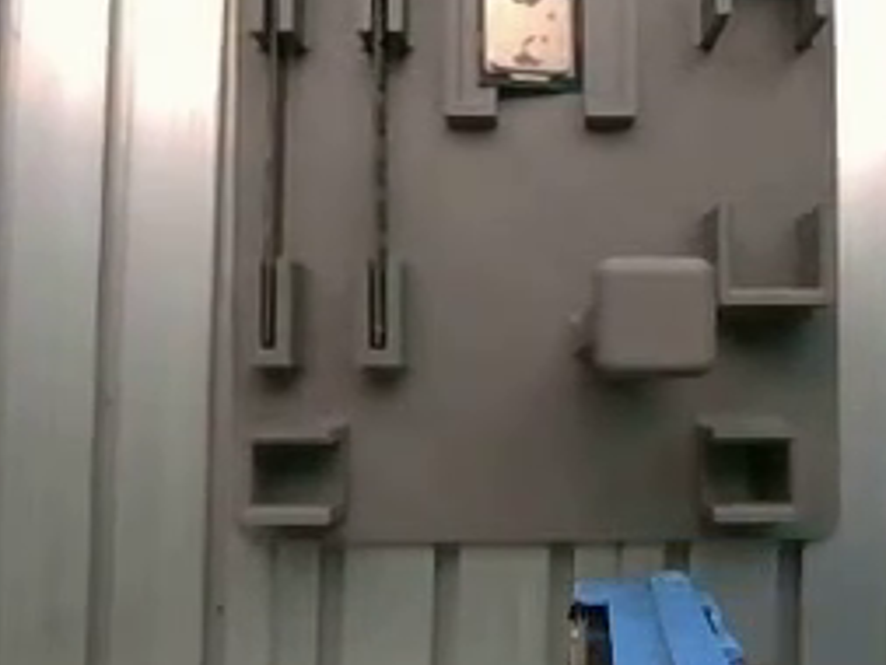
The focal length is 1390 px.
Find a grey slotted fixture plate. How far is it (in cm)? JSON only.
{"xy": [625, 299], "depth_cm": 33.9}
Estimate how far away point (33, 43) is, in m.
0.481
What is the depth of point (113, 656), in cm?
47.4
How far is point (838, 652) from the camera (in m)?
0.482
